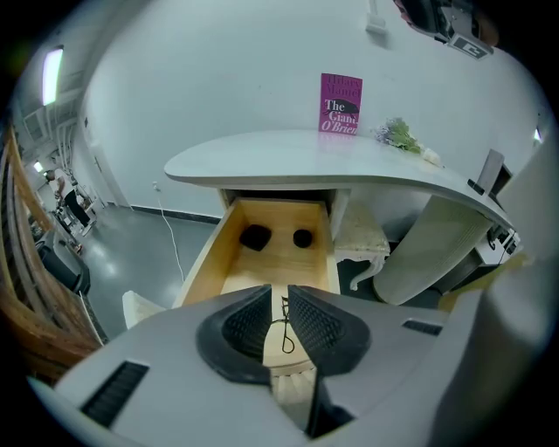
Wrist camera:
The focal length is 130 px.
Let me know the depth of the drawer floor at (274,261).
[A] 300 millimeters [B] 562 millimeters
A
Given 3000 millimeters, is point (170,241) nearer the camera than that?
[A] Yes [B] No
A
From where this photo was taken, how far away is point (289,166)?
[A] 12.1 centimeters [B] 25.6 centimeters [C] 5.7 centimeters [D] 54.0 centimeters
A
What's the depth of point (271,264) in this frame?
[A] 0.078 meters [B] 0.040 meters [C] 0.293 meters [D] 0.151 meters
C
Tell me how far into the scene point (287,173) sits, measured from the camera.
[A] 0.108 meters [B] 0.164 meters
A
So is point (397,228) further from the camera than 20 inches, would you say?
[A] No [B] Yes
B
